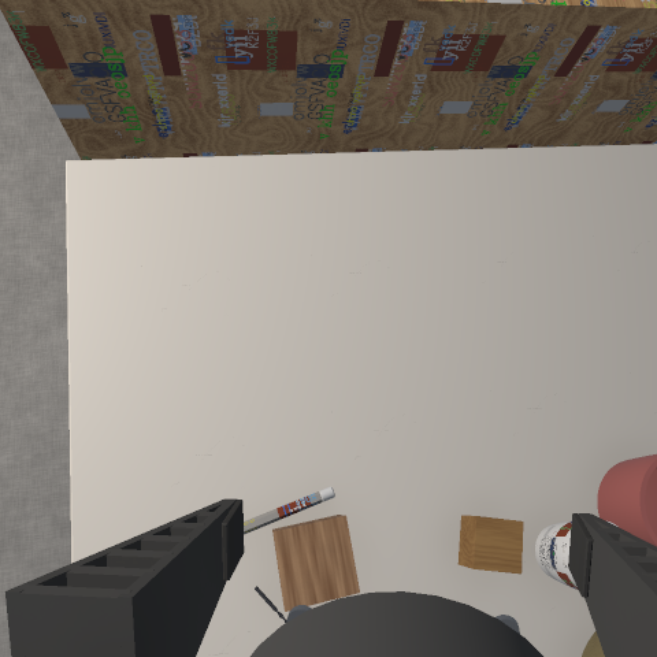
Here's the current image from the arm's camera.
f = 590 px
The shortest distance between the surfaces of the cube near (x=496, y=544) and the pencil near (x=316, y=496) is 4.8 inches.
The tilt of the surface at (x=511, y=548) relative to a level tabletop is 0 deg.
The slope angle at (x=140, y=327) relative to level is 0 deg.
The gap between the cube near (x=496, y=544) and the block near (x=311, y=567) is 4.0 inches.
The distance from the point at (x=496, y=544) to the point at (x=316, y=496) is 6.5 inches.
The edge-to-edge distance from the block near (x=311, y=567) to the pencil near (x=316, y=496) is 0.2 inches.
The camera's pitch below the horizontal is 72 deg.
